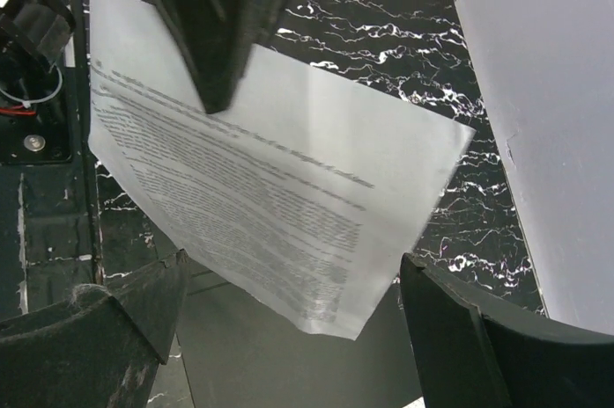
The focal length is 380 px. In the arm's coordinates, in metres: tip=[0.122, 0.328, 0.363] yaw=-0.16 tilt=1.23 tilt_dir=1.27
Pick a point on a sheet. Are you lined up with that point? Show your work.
Sheet: at (288, 185)
Going straight down, the gripper lands at: (191, 316)
Offset right in the image ≈ 0.003 m
Offset up in the image ≈ 0.037 m
Image right, in the arm's axes = (cos(yaw), sin(yaw)) = (cos(-0.16), sin(-0.16)) = (0.987, -0.159)
Image up, in the arm's axes = (-sin(yaw), cos(yaw)) = (0.159, 0.987)
Move = offset right × image right + offset up × image up = 0.003 × (0.987, -0.159) + 0.037 × (0.159, 0.987) = (0.009, 0.036) m
Goal = tip + move = (0.122, 0.328) + (0.009, 0.036) = (0.131, 0.364) m
Length of the move = √(0.009² + 0.036²) = 0.037 m
Lined up (within 0.02 m)? 0.037 ≥ 0.02, so no
